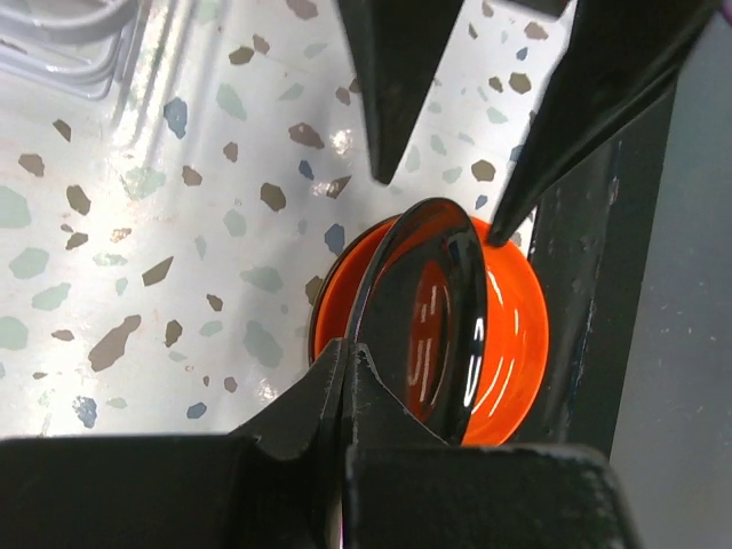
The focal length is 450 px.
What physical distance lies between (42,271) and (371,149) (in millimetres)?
159

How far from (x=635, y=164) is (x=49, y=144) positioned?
1.247ft

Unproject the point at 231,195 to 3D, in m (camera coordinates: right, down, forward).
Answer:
(-0.074, -0.043, 0.233)

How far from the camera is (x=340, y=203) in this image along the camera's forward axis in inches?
10.09

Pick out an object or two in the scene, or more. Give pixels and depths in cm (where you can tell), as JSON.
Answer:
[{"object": "black plate", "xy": [421, 321]}, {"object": "orange bowl", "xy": [518, 344], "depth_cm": 28.1}]

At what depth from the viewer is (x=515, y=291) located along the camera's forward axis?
0.28 m

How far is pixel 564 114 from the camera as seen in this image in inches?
4.61

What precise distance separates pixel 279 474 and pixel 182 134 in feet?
0.72

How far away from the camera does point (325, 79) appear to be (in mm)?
252

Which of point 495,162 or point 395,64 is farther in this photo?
point 495,162

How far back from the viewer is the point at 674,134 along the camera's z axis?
36.0 centimetres

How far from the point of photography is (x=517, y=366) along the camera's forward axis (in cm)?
28.0

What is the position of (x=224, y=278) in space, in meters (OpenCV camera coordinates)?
(-0.077, 0.000, 0.232)

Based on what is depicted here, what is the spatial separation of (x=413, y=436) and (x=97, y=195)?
7.94 inches

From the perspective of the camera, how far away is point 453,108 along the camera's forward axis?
0.28 meters

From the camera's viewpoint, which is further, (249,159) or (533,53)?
(533,53)

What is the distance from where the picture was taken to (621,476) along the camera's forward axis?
0.34 metres

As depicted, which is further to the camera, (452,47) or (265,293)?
(452,47)
